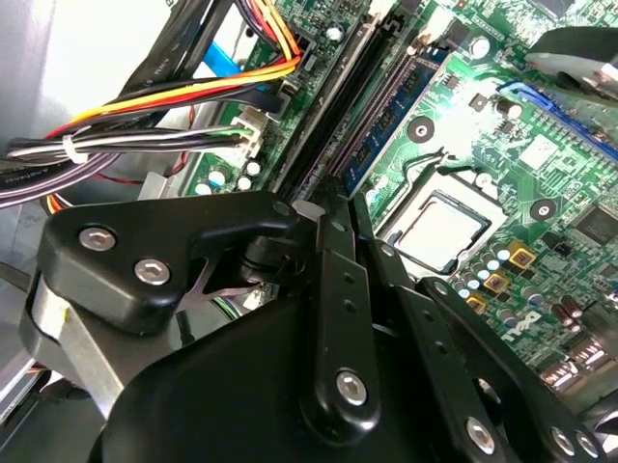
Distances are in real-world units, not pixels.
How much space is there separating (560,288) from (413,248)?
0.090 metres

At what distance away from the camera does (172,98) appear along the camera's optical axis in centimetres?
12.0

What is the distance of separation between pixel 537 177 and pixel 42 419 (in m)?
0.288

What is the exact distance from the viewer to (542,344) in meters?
0.229

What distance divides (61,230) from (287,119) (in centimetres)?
11.5

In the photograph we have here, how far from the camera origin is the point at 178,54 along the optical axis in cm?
11.3

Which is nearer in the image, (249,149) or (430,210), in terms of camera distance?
(249,149)

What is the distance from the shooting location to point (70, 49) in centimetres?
17.9

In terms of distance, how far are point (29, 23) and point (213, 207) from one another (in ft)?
0.507

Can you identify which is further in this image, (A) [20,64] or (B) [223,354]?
(A) [20,64]

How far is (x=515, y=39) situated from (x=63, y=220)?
0.554 ft

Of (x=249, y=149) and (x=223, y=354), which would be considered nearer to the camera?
(x=223, y=354)

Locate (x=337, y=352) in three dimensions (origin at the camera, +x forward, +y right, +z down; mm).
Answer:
(72, 6, 23)

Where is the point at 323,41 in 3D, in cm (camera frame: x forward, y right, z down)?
(15.4, 0.7, -7.5)

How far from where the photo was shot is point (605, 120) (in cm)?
12.1

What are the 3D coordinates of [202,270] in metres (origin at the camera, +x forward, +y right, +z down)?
(0.101, -0.028, 0.011)

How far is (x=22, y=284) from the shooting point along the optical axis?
142 mm

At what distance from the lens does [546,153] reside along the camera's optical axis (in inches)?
6.80

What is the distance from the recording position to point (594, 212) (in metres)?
0.185

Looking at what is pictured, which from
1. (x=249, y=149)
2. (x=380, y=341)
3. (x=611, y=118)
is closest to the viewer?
(x=380, y=341)

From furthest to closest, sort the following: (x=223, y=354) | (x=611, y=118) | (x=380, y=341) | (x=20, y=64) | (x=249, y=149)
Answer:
(x=20, y=64)
(x=249, y=149)
(x=611, y=118)
(x=380, y=341)
(x=223, y=354)

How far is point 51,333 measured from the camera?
79mm

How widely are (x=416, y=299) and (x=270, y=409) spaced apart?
0.054m
